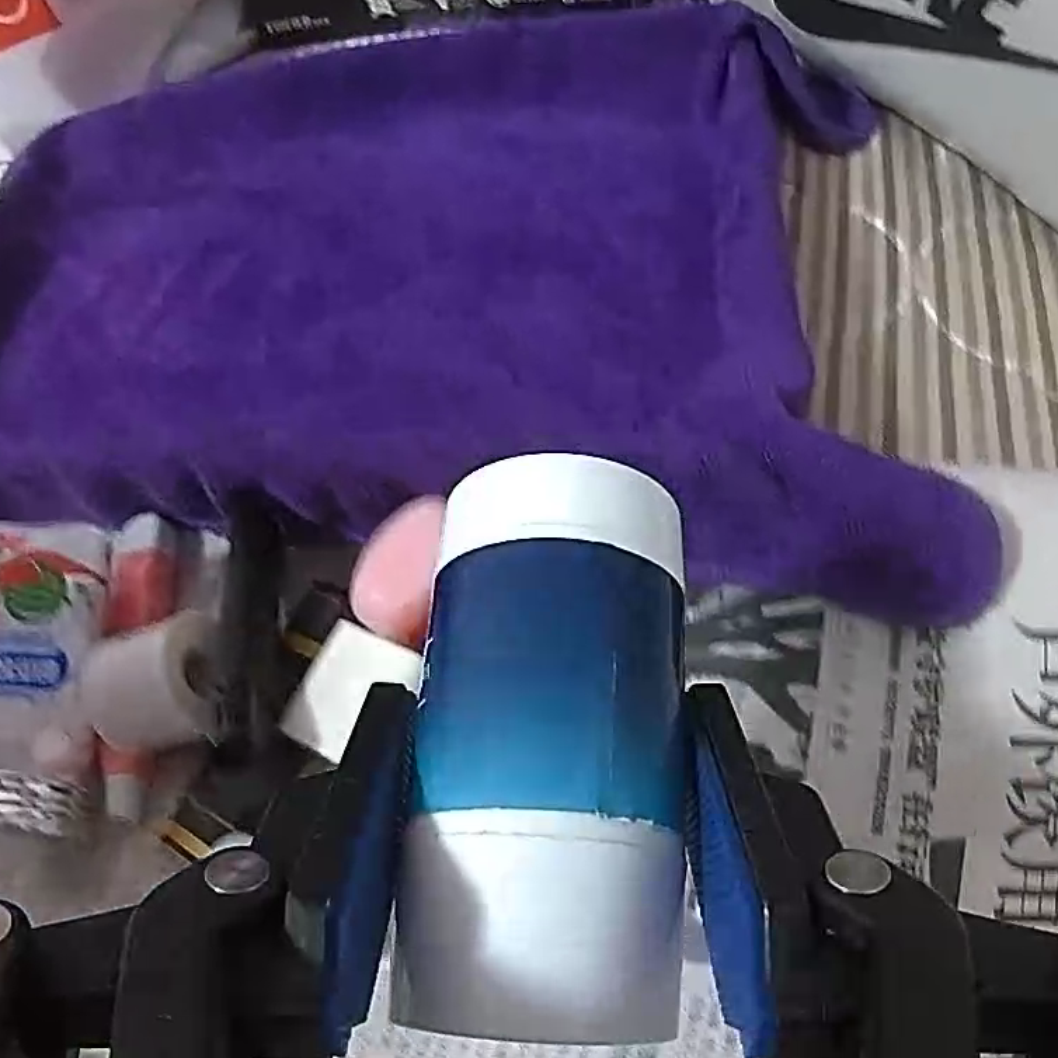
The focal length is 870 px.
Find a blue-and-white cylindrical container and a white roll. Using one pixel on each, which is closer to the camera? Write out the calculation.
Blue-and-white cylindrical container: at (552, 755), depth ≈ 9.0 cm
White roll: at (145, 684), depth ≈ 17.6 cm
Compare the depths: 9.0 < 17.6
Closer to the camera: blue-and-white cylindrical container
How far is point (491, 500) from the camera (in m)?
0.112
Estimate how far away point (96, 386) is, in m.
0.278
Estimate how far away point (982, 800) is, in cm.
15.5
